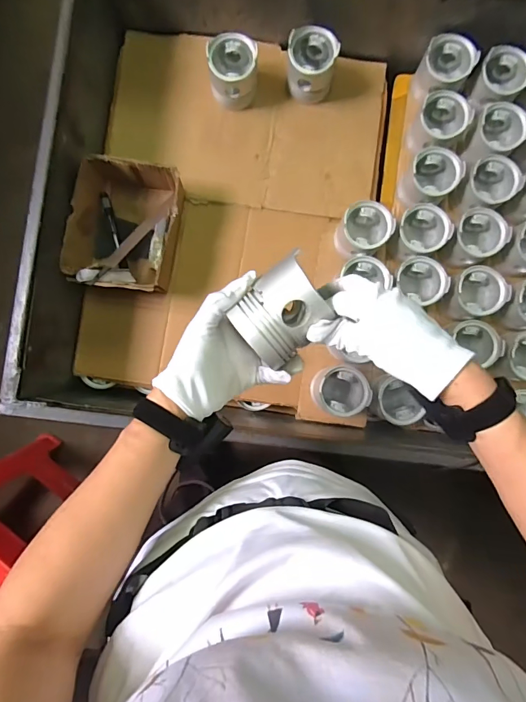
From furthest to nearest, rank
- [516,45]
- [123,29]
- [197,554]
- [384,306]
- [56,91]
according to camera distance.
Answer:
[123,29] > [516,45] > [56,91] > [384,306] > [197,554]

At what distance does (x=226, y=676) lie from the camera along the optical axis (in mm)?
198

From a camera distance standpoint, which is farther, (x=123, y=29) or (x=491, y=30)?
(x=123, y=29)

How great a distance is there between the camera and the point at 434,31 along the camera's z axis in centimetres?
70.4

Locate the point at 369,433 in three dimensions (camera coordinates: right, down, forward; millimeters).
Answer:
(196, 150, 753)

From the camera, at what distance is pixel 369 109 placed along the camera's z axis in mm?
780

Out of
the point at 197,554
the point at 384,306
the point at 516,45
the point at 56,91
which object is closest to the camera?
the point at 197,554

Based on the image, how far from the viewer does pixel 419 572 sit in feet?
1.067

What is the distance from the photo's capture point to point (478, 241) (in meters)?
0.735

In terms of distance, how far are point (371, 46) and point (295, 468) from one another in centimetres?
79.3

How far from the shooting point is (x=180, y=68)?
2.573ft

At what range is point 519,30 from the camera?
684 mm

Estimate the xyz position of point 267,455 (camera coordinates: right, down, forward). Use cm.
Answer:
(1.2, 26.3, 103.2)

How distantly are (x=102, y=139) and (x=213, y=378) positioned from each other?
0.610m

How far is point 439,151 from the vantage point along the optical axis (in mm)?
692

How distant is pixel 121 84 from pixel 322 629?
2.996ft

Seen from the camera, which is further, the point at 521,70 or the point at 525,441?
the point at 521,70

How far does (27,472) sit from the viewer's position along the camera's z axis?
1.015 m

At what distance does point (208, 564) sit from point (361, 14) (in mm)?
869

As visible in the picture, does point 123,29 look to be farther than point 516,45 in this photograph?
Yes

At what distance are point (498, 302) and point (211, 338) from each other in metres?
0.532

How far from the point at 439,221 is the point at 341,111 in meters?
0.290

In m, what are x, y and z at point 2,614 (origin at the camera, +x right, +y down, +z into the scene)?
(-0.185, 0.187, 0.293)
